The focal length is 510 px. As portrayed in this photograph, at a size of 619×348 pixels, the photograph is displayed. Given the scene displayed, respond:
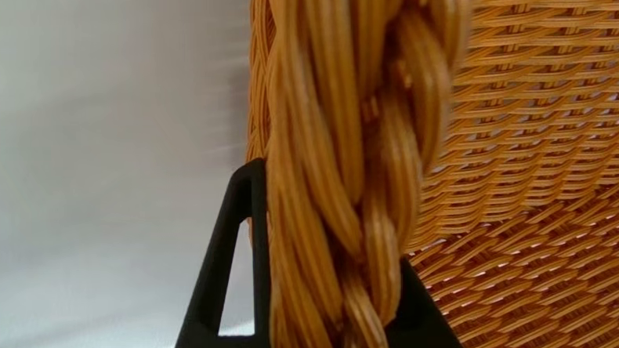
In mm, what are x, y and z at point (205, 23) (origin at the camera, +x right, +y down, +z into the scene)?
(-31, -45, 151)

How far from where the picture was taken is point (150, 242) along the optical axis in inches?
7.37

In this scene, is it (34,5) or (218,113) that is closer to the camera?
(34,5)

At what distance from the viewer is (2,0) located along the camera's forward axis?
0.397ft

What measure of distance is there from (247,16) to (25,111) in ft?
0.23

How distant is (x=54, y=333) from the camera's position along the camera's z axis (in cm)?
19.0

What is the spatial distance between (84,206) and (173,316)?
76 mm

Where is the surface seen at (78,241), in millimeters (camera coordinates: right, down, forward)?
(-82, 24, 172)

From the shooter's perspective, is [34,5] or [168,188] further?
[168,188]

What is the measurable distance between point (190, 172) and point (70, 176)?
0.04 meters

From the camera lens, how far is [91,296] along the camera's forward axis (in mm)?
189

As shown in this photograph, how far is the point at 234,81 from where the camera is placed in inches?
6.54

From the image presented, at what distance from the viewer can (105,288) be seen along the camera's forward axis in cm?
18.9

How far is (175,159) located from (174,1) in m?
0.05

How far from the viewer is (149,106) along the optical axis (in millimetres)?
156

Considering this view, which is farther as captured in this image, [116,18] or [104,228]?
[104,228]

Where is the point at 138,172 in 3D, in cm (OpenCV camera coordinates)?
(-5.9, 0.0, 16.8)

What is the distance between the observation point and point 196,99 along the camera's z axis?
163mm

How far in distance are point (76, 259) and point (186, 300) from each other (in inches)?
2.21

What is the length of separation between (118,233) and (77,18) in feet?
0.26

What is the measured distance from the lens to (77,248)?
0.567 feet
